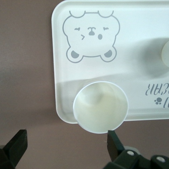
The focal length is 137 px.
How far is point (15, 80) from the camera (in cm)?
25.9
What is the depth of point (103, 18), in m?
0.242
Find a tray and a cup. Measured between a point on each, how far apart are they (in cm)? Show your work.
Tray: at (138, 42), depth ≈ 25.3 cm
Cup: at (100, 107), depth ≈ 26.2 cm
Gap across the image ≈ 14.0 cm
Depth gap = 26.2 - 25.3 = 0.9 cm
Total distance = √(gap across the image² + depth gap²) = √(14.0² + 0.9²) = 14.0 cm
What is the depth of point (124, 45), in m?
0.253
